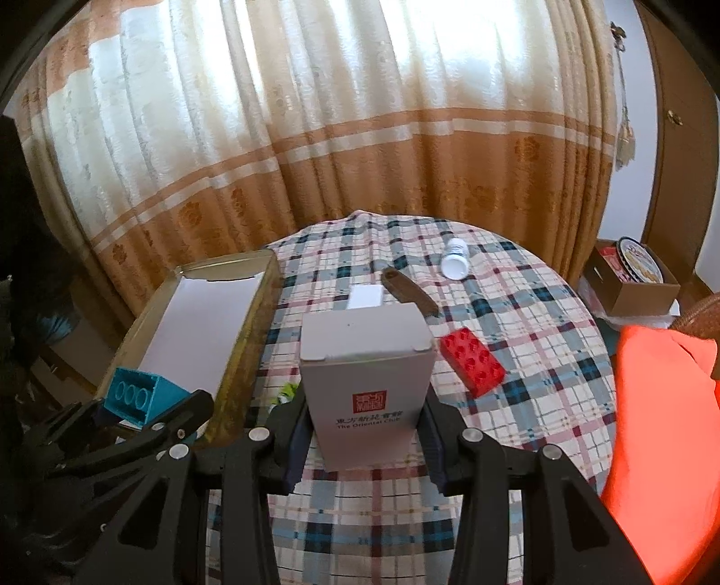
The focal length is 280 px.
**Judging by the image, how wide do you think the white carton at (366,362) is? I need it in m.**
0.040 m

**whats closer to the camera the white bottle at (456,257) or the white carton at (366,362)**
the white carton

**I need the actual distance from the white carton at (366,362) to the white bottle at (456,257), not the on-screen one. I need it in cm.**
26.5 cm

